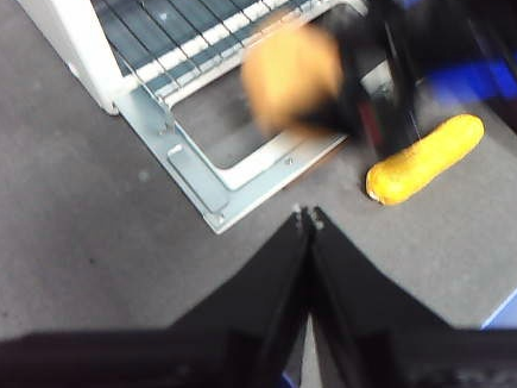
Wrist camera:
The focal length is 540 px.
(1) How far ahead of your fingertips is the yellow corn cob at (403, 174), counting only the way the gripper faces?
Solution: Around 0.319 m to go.
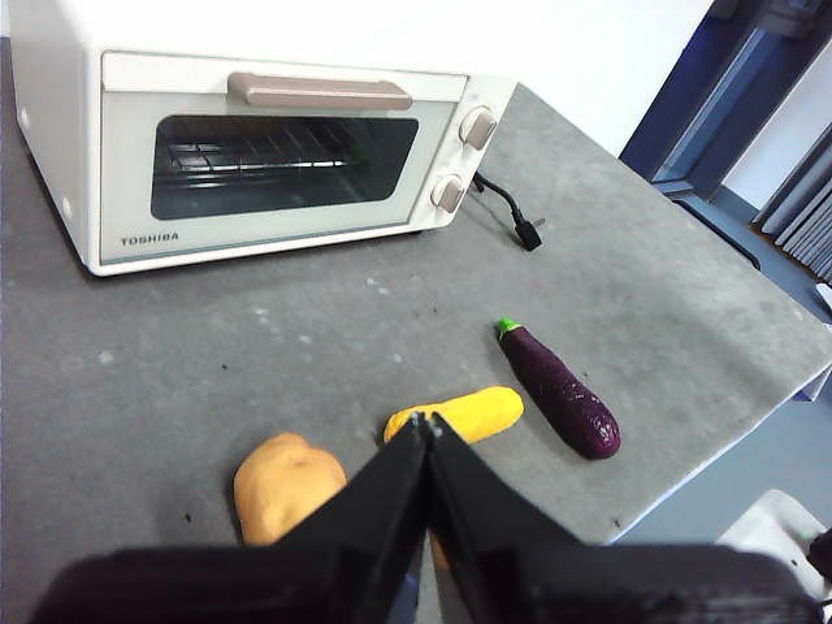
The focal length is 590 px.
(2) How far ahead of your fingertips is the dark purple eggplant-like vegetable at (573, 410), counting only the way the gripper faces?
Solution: Around 0.345 m to go.
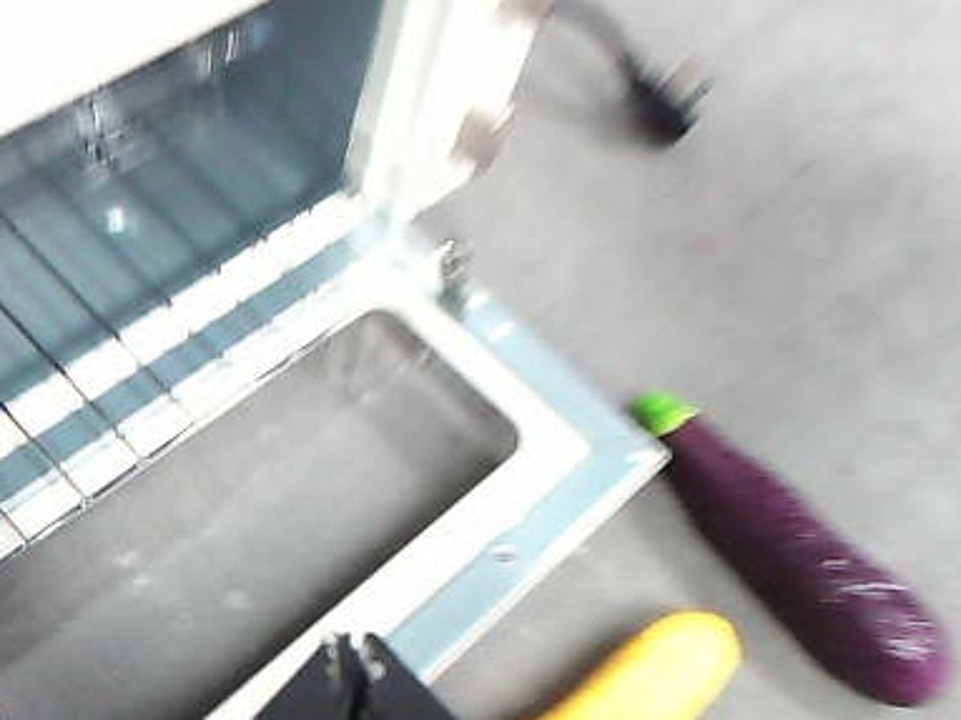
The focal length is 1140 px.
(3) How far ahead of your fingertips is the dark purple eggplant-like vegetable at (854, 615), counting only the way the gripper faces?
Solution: Around 0.290 m to go.
